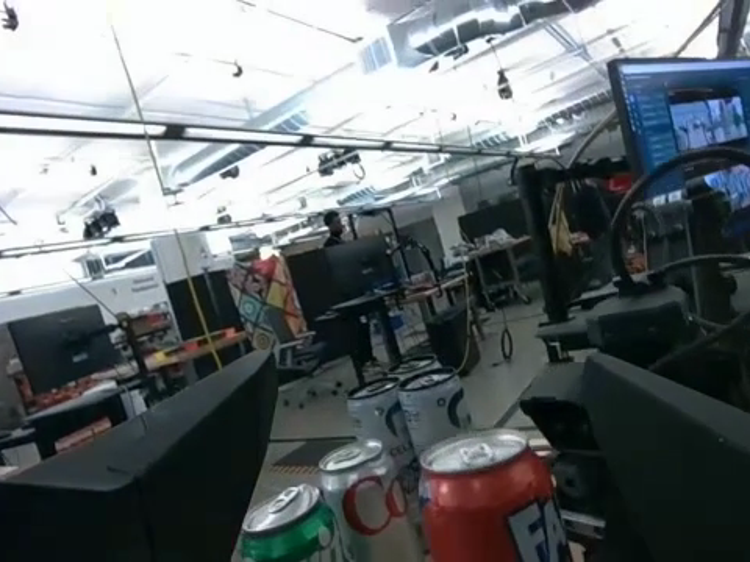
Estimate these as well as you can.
<question>Is the green can near 289,525's center x pixel coordinate less than the tall can near 491,509's?</question>
<answer>yes</answer>
<question>When the green can near 289,525 and the tall can near 491,509 are slid together sideways, which edge of the green can near 289,525 makes contact, left or right?</question>
<answer>right</answer>
